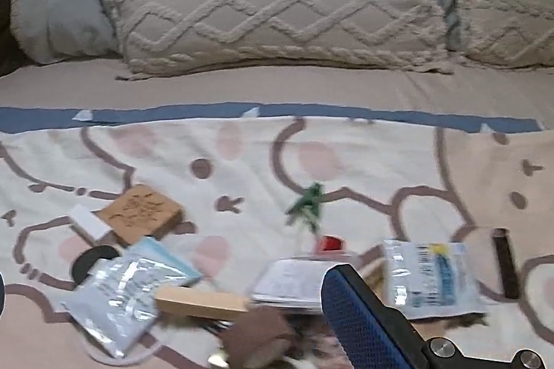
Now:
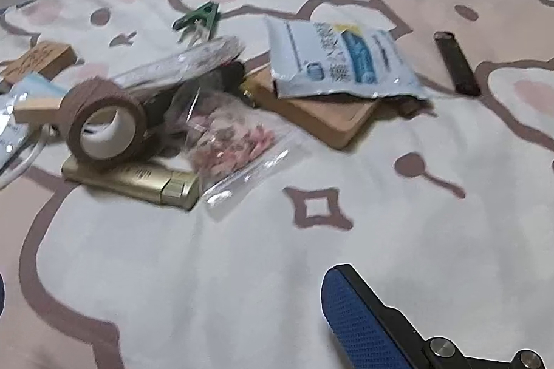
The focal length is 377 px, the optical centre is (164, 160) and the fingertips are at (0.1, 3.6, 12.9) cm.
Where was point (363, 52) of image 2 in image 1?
[448, 276]
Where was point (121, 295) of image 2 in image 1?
out of view
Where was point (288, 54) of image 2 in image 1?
[397, 283]
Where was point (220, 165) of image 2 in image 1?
out of view
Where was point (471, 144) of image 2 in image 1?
[506, 348]
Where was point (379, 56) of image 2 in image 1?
[459, 278]
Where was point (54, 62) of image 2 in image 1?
[166, 223]
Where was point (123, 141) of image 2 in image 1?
[274, 356]
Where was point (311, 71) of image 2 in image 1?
[414, 299]
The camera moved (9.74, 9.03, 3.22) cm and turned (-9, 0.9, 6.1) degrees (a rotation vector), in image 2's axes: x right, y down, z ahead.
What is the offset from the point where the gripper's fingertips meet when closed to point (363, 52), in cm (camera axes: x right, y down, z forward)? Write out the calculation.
Match in image 1: (448, 276)
Lens distortion: too large to triangulate
Depth by eye: about 18.6 cm
Right of the camera: about 11.3 cm
Down from the camera: about -6.1 cm
From the fingertips = (right, down, depth) - fingertips = (11.3, -6.1, 18.6) - (0.1, 3.6, 12.9) = (11.2, -9.7, 5.7) cm
If I closed now, would that point be between the fingertips? no
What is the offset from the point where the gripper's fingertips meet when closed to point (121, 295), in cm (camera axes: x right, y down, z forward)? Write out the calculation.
Match in image 1: out of view, so can't triangulate
Depth by eye: about 14.7 cm
Right of the camera: about -1.8 cm
Down from the camera: about 5.6 cm
From the fingertips = (right, down, depth) - fingertips = (-1.8, 5.6, 14.7) - (0.1, 3.6, 12.9) = (-1.9, 2.0, 1.8) cm
If I closed now, would that point be between the fingertips? no
